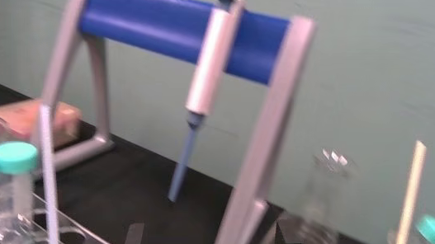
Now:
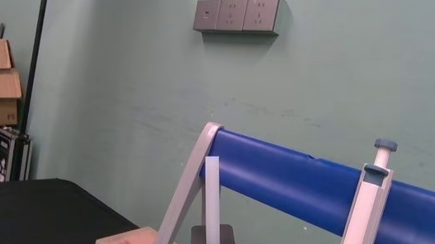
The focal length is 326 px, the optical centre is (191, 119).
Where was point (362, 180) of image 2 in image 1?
[214, 8]
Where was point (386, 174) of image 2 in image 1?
[234, 0]
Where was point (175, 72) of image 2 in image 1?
out of view
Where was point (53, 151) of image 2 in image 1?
out of view
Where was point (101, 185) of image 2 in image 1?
[6, 75]
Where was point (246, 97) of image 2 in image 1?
out of view
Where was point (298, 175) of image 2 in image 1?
[166, 16]
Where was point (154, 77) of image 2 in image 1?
out of view
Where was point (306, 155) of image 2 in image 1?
out of view
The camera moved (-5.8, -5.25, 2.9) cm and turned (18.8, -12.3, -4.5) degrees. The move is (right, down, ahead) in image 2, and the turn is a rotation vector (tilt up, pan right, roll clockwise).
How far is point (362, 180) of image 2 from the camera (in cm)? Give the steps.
In image 1: (214, 8)
Lens distortion: small
Corrected for the turn = (214, 8) rotated by (-18.8, 12.3, 4.5) degrees = (288, 122)
Shift in x = 288 - 362 = -74 px
Pixels from centre = 288 - 191 = 97 px
Depth = (focal length * move right - pixels from centre * move ahead) / shift = (326 * (-5.8) - 97 * 2.9) / (-74) = (-1890.8 - 281.3) / (-74) = -2172.1 / (-74) = 29.4 cm
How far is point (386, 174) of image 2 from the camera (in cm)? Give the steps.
In image 1: (234, 0)
Lens distortion: small
Corrected for the turn = (234, 0) rotated by (-18.8, 12.3, 4.5) degrees = (309, 115)
Shift in x = 309 - 386 = -77 px
Pixels from centre = 309 - 191 = 118 px
Depth = (focal length * move right - pixels from centre * move ahead) / shift = (326 * (-5.8) - 118 * 2.9) / (-77) = (-1890.8 - 342.2) / (-77) = -2233 / (-77) = 29.0 cm
